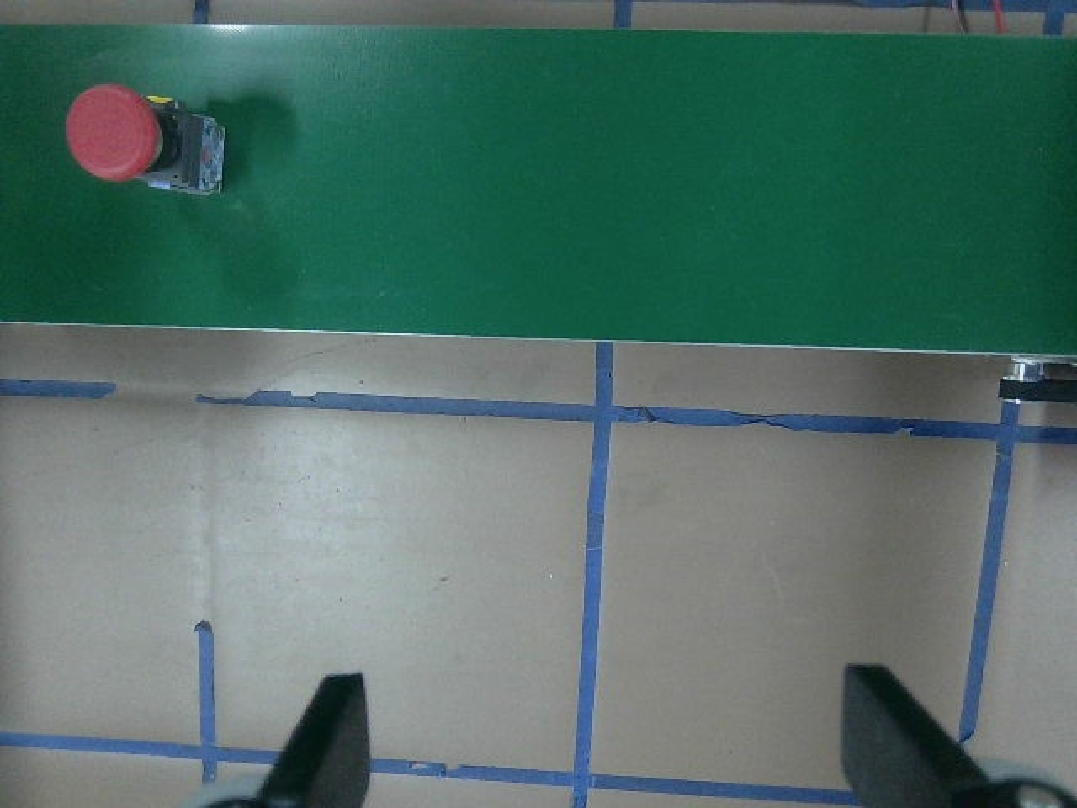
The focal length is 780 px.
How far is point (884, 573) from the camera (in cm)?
47.3
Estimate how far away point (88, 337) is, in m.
0.478
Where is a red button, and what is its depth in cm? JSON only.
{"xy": [113, 130], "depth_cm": 33.2}
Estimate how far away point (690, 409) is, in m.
0.465
